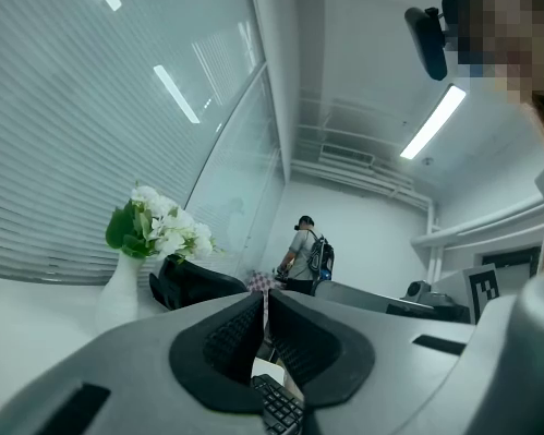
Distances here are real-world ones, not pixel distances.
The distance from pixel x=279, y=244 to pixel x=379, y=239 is 1841 millimetres.
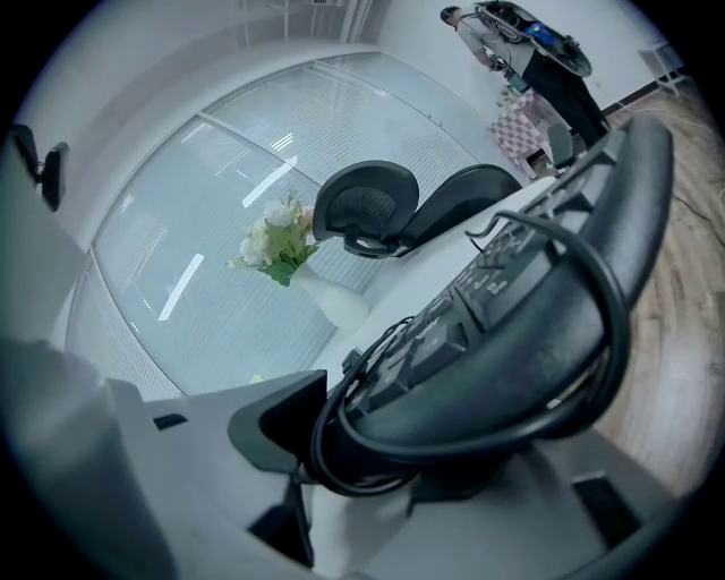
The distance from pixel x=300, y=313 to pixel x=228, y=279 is 316 millimetres.
